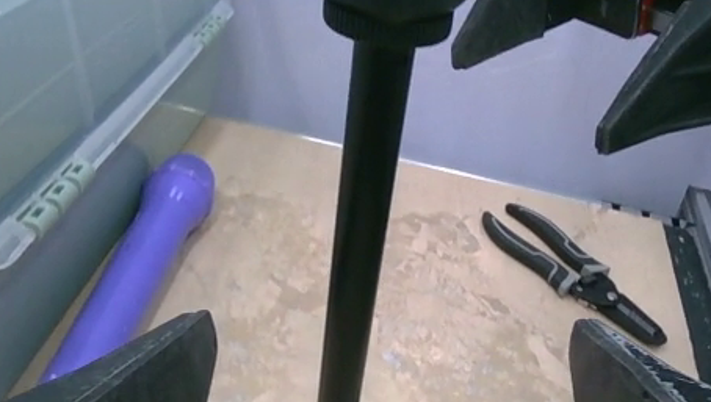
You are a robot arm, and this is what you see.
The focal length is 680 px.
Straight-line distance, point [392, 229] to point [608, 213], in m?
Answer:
0.209 m
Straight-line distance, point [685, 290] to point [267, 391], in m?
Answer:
0.346 m
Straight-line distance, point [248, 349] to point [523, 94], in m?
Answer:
0.367 m
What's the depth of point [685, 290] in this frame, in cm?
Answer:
52.3 cm
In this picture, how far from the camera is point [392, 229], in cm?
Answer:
53.9 cm
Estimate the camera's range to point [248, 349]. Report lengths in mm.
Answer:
418 mm
